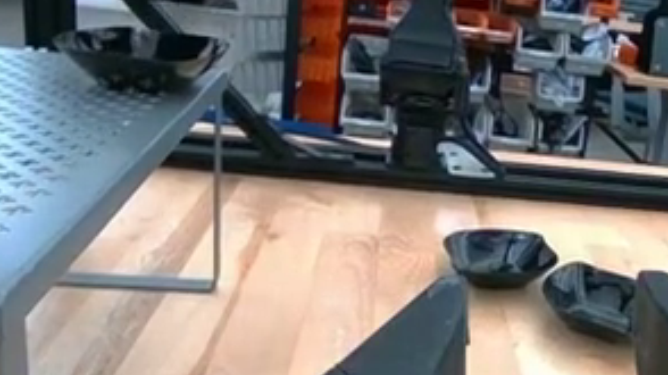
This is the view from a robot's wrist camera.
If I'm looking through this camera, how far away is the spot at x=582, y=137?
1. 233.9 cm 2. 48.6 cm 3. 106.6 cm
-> 1
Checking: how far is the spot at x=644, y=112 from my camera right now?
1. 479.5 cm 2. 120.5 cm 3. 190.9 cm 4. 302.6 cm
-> 4
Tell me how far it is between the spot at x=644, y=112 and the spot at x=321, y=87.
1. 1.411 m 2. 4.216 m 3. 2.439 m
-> 1
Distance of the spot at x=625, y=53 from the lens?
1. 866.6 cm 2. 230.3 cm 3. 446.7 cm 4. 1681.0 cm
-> 2
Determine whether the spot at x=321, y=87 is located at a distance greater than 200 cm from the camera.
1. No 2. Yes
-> 2
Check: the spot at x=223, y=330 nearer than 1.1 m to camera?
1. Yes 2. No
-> 1
